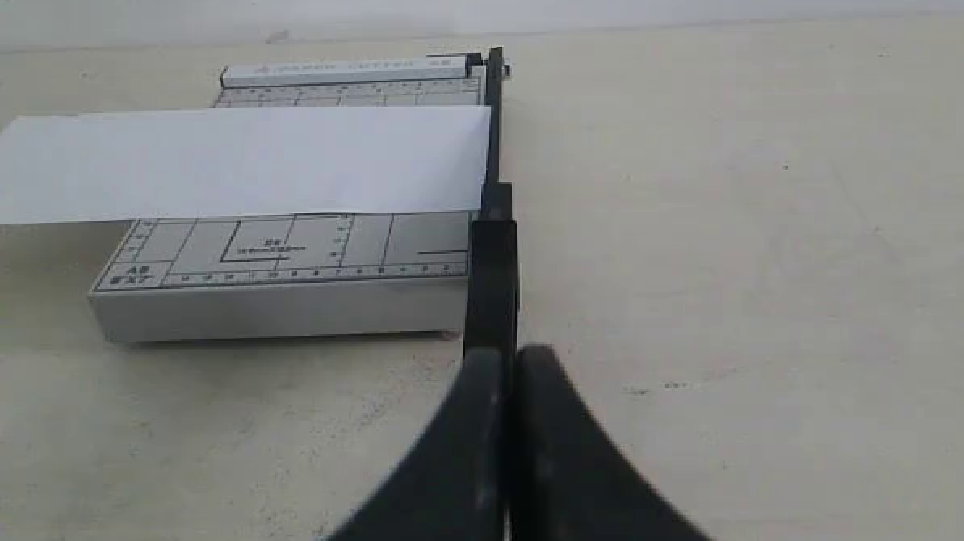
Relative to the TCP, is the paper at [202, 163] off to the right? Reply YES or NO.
NO
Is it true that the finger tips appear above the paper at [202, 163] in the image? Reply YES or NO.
NO
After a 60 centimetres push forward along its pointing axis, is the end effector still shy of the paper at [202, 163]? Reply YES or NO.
NO
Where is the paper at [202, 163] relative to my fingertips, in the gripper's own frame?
left 17.5 centimetres, down 7.4 centimetres, forward 33.7 centimetres
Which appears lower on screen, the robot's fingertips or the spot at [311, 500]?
the spot at [311, 500]
